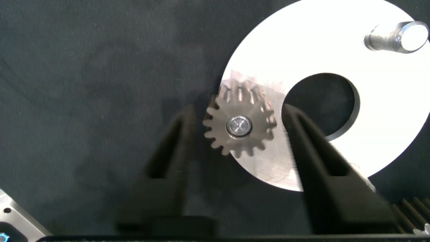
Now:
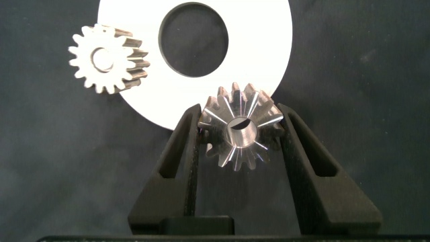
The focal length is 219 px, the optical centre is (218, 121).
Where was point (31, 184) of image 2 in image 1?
[94, 192]
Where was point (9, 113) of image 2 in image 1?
[89, 125]
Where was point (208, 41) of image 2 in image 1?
[331, 109]
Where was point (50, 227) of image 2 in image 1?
[103, 230]
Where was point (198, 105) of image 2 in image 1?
hidden
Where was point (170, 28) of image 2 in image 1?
[296, 89]
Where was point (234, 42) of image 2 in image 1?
[361, 120]
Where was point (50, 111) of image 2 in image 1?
[135, 133]
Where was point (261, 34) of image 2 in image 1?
[391, 120]
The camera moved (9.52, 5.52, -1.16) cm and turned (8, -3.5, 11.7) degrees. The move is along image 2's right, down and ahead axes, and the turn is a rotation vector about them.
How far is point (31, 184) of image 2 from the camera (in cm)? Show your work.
In image 1: (94, 192)
Lens distortion: small
With the camera's turn undone = (94, 192) rotated by (-8, 3.5, -11.7) degrees = (124, 248)
Disparity in x = 124 - 31 = 93 px
Pixels from centre = 124 - 218 = -94 px
Depth = (focal length · move right - pixels from centre · move ahead) / disparity = (219 · 9.52 - (-94) · (-1.16)) / 93 = (2084.88 - 109.04) / 93 = 1975.84 / 93 = 21.2 cm
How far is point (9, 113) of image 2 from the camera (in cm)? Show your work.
In image 1: (89, 125)
Lens distortion: small
With the camera's turn undone = (89, 125) rotated by (-8, 3.5, -11.7) degrees = (110, 180)
Disparity in x = 110 - 9 = 101 px
Pixels from centre = 110 - 218 = -108 px
Depth = (focal length · move right - pixels from centre · move ahead) / disparity = (219 · 9.52 - (-108) · (-1.16)) / 101 = (2084.88 - 125.28) / 101 = 1959.6 / 101 = 19.4 cm
